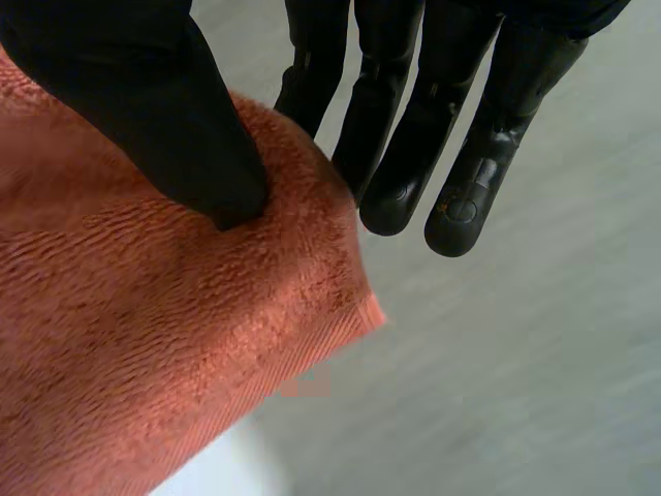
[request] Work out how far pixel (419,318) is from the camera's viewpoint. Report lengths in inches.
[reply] roughly 22.1 in
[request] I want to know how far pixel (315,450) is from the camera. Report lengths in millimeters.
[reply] roughly 607 mm
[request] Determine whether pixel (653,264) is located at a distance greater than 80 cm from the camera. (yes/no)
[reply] no
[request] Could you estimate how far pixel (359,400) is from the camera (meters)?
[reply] roughly 0.587 m
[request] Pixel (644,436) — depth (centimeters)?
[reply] roughly 53.9 cm
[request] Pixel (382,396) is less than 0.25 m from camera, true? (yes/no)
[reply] no
